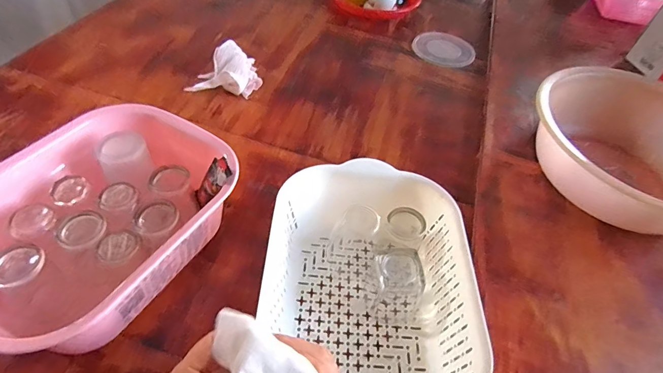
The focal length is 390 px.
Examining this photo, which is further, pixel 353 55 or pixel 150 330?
pixel 353 55

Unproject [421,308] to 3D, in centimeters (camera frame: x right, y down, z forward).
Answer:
(11.3, 15.3, 48.6)

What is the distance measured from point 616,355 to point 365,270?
0.31 m

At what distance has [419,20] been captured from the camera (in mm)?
997

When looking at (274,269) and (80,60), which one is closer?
(274,269)

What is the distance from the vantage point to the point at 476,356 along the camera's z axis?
0.37 meters

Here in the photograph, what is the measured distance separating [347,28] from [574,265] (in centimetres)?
70.8

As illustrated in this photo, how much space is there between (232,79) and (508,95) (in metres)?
0.56

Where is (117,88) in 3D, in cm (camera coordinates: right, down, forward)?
(-40.2, -18.5, 72.6)

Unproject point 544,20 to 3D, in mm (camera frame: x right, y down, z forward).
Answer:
(577, -448, 1045)

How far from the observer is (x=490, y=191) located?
611 millimetres

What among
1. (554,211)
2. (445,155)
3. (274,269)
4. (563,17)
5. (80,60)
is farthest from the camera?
(563,17)

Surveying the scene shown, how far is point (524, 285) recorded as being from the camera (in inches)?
19.73

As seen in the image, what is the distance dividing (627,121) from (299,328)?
2.258ft

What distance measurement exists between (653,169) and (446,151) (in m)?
0.36

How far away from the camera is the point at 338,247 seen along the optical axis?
0.54 m

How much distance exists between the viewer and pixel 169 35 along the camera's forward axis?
0.86 meters

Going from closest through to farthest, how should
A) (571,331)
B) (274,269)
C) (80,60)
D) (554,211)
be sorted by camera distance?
(274,269), (571,331), (554,211), (80,60)

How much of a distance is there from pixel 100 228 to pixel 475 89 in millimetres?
720

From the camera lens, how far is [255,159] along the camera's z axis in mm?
641

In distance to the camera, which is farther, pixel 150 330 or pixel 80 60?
pixel 80 60

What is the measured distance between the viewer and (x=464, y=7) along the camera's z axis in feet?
3.48

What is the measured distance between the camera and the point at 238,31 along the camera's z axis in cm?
90.3
